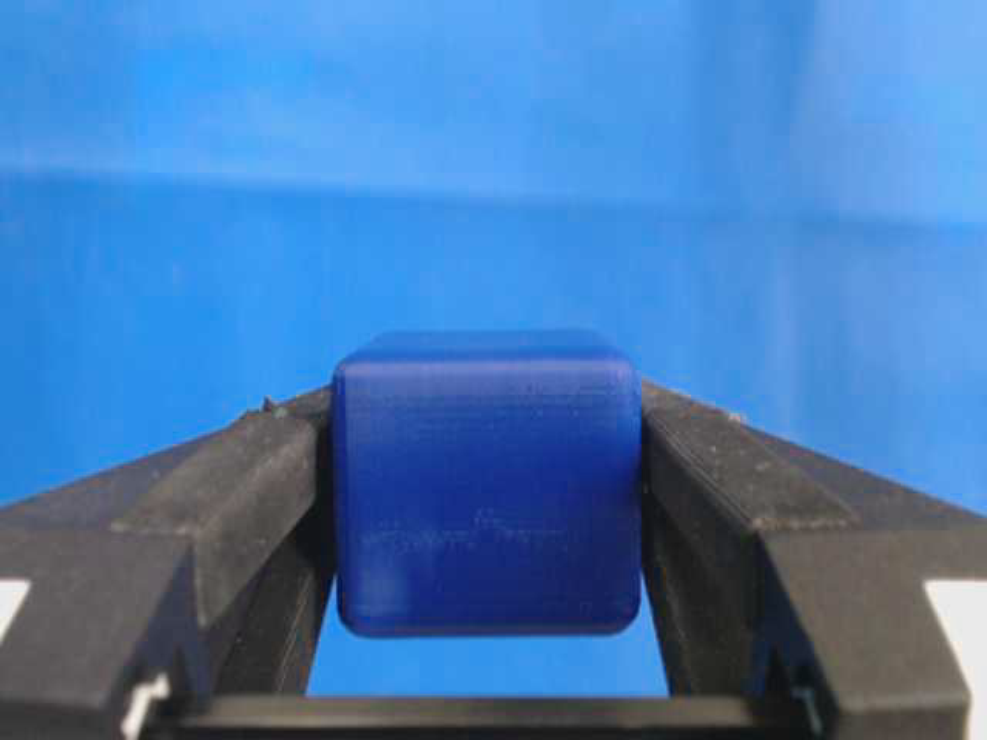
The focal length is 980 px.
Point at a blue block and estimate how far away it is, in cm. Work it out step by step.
Position in the image: (488, 447)
Endpoints: (336, 484), (638, 481)
Span in the image = √((638 − 336)² + (484 − 481)²) = 302 px
Physical span ≈ 4.1 cm
Distance from the camera = focal length × physical span ÷ span in the image = 980 × 4.1 ÷ 302 = 13.3 cm
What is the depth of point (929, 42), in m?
0.420
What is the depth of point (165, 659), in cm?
9.1
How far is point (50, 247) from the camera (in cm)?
39.8
